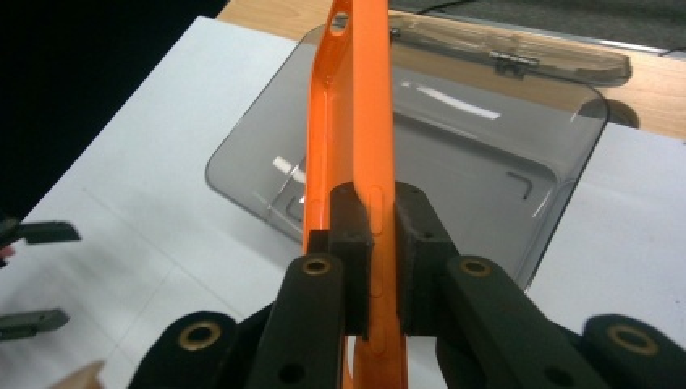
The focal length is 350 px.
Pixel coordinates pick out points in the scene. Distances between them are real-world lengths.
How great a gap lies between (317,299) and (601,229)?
28.6 centimetres

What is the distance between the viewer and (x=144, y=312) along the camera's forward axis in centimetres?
34.6

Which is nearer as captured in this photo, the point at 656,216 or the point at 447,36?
the point at 656,216

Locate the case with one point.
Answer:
(366, 104)

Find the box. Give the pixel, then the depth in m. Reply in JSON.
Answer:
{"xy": [486, 138], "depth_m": 0.320}

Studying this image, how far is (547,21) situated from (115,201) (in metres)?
1.30

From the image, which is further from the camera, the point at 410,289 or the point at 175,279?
the point at 175,279

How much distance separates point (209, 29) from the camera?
0.51 metres

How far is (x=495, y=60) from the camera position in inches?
9.38

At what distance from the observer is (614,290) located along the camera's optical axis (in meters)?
0.25

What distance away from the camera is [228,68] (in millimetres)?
463

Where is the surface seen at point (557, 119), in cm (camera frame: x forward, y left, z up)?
(30.9, -19.0, 6.6)

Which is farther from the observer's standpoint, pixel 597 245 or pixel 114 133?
pixel 114 133

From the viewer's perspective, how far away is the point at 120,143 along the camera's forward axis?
1.508ft

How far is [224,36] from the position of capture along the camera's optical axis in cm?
49.5

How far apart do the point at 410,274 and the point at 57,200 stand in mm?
530

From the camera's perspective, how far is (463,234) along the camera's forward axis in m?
0.29

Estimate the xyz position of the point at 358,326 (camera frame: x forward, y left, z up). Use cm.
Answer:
(7.6, -0.3, -2.9)

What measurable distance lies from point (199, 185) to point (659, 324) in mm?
414
